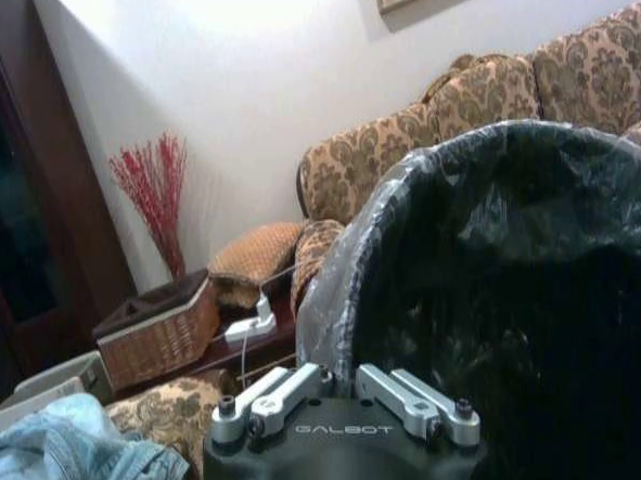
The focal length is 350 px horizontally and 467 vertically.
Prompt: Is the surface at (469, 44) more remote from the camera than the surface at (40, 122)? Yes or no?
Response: yes

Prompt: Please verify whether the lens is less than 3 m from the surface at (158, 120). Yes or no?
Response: yes

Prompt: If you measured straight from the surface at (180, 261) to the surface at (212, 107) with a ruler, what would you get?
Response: around 0.68 m

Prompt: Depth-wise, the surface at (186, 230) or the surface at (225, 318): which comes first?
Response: the surface at (225, 318)

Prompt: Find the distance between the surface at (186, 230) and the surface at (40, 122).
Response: around 0.79 m

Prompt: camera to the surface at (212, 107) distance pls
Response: around 2.02 m

